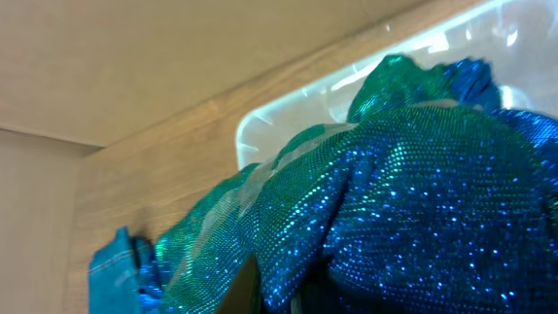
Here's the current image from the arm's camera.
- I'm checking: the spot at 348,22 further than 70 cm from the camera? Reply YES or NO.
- NO.
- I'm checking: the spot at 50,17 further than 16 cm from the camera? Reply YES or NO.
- YES.
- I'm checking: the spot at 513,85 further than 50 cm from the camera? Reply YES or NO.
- NO.
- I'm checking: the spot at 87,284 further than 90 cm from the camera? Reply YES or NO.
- NO.
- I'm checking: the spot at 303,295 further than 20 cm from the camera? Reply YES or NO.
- NO.
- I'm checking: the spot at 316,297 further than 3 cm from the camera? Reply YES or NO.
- YES.
